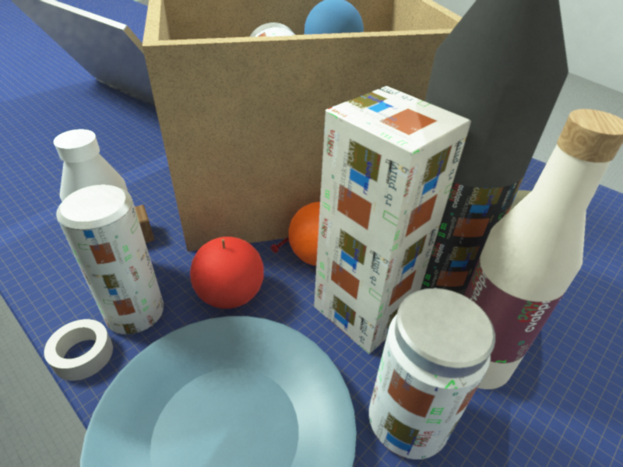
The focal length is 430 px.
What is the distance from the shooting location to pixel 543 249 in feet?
0.87

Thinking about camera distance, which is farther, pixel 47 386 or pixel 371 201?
pixel 47 386

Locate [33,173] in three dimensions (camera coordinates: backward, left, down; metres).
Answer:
(-0.580, 0.378, -0.082)

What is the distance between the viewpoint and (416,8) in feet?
1.59

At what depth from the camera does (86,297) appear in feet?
1.38

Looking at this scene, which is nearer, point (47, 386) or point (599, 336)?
point (599, 336)

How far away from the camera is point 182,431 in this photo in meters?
0.32

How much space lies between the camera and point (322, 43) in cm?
36.2

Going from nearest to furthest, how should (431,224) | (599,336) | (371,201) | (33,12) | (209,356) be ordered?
(371,201) < (431,224) < (209,356) < (599,336) < (33,12)

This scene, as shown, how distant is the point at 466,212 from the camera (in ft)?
1.08

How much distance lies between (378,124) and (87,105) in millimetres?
652

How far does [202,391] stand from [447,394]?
19.8 cm

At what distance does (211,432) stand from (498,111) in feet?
1.00

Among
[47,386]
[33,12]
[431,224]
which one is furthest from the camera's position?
[47,386]

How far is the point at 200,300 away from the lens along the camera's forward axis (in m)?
0.42

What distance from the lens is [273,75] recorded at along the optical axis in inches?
14.57

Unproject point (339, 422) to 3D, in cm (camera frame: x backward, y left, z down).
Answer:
(-31.9, -2.1, 14.1)

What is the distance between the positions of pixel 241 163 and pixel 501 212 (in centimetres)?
23.9

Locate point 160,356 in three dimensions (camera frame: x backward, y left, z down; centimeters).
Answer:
(-35.6, 12.6, 10.3)

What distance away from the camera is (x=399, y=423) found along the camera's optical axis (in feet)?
0.94

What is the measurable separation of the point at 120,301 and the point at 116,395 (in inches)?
2.93

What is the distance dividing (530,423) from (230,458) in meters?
0.24

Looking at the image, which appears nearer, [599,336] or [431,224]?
[431,224]
